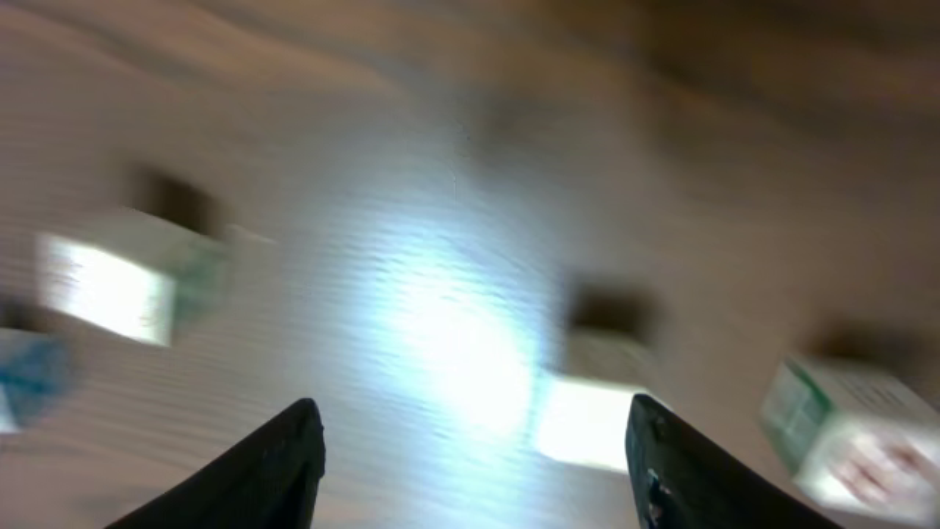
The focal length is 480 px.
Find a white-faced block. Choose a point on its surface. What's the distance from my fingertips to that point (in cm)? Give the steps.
Where the fingertips would meet: pixel (464, 437), depth ≈ 9.5 cm
White-faced block: pixel (132, 269), depth ≈ 14.5 cm
Forward = object depth − fingertip depth = 14.5 − 9.5 = 5.0 cm
Right of the fingertips ≈ -10.2 cm
Down from the fingertips ≈ -3.3 cm
Distance = √(forward² + right² + down²) = √(5.0² + (-10.2)² + (-3.3)²) = 11.8 cm
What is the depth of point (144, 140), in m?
0.16
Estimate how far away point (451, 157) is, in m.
0.15
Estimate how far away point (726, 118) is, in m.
0.13
